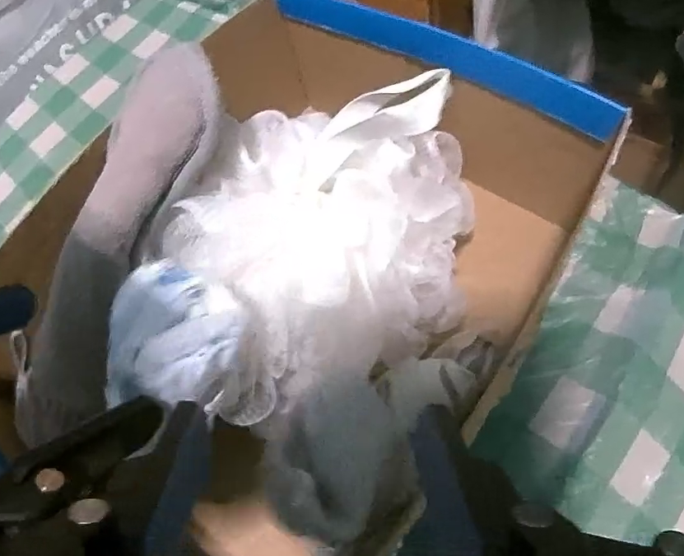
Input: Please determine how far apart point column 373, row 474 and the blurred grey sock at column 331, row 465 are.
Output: The real-world distance between point column 373, row 474 and the blurred grey sock at column 331, row 465 is approximately 17 mm.
